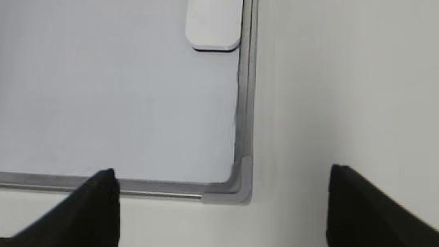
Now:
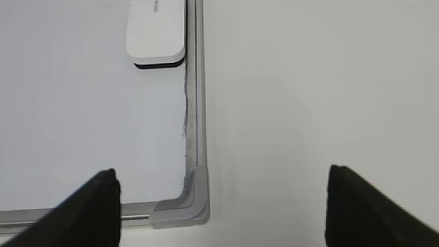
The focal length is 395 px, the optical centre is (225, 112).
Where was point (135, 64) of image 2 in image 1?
[193, 48]
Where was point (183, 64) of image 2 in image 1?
[237, 51]
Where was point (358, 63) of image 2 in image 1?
[405, 65]
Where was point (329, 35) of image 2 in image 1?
[381, 31]
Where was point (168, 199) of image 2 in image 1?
[216, 183]
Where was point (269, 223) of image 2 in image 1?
[300, 212]
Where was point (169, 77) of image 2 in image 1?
[222, 62]
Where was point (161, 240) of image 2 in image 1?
[210, 215]
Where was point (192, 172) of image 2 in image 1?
[239, 161]
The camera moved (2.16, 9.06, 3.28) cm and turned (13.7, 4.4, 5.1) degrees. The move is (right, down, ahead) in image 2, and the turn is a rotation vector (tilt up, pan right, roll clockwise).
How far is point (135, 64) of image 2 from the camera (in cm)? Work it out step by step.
Same point in image 1: (193, 48)
Lens distortion: small
With the camera's turn undone = (193, 48) rotated by (-13.7, -4.4, -5.1) degrees = (161, 147)
Parallax in y = 147 - 64 = 83 px
Pixels from centre = 147 - 112 = 35 px
Depth = (focal length · move down - pixels from centre · move ahead) / parallax = (395 · 9.06 - 35 · 3.28) / 83 = (3578.7 - 114.8) / 83 = 3463.9 / 83 = 41.7 cm
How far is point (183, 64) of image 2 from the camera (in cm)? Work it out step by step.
Same point in image 1: (237, 51)
Lens distortion: small
With the camera's turn undone = (237, 51) rotated by (-13.7, -4.4, -5.1) degrees = (205, 146)
Parallax in y = 146 - 64 = 82 px
Pixels from centre = 146 - 112 = 34 px
Depth = (focal length · move down - pixels from centre · move ahead) / parallax = (395 · 9.06 - 34 · 3.28) / 82 = (3578.7 - 111.52) / 82 = 3467.18 / 82 = 42.3 cm
